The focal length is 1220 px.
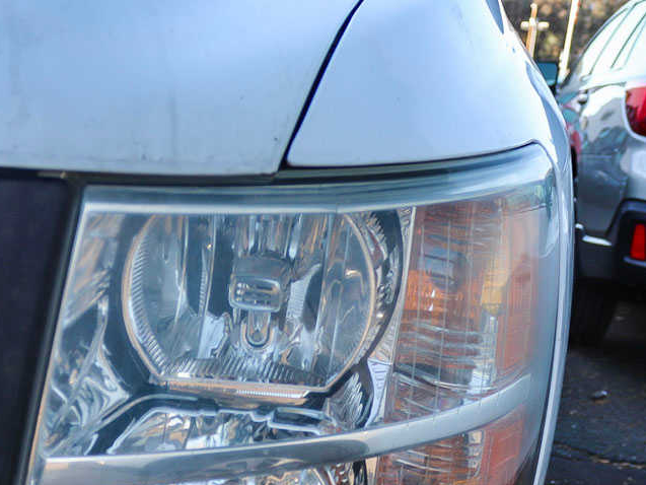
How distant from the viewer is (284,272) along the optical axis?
0.94 m

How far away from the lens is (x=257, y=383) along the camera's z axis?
0.93 metres

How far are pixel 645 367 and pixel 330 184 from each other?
5.49 m

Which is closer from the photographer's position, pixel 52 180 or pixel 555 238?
pixel 52 180

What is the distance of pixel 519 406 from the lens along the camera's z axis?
112 cm

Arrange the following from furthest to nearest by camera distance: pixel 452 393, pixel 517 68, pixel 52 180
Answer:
pixel 517 68, pixel 452 393, pixel 52 180

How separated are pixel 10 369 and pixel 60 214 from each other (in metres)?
0.11

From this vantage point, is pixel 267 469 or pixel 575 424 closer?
pixel 267 469

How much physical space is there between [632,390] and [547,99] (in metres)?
4.39

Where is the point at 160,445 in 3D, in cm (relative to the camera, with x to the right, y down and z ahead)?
(-12, 15, 89)

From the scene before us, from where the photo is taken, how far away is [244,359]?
93 centimetres

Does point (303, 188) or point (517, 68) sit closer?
point (303, 188)

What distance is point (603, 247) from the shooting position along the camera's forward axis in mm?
5727

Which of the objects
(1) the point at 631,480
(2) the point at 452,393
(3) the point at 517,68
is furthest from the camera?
(1) the point at 631,480

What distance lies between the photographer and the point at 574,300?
6416 millimetres

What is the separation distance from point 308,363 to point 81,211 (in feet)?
0.72

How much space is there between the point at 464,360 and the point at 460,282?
0.07 metres

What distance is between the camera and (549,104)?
1.49 metres

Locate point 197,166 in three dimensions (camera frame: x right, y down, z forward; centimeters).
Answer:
(-9, -6, 90)

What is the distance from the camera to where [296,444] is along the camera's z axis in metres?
0.93

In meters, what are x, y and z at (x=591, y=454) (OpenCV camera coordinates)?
(1.01, 0.80, 4.61)

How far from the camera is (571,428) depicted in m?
4.92

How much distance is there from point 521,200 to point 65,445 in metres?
0.49
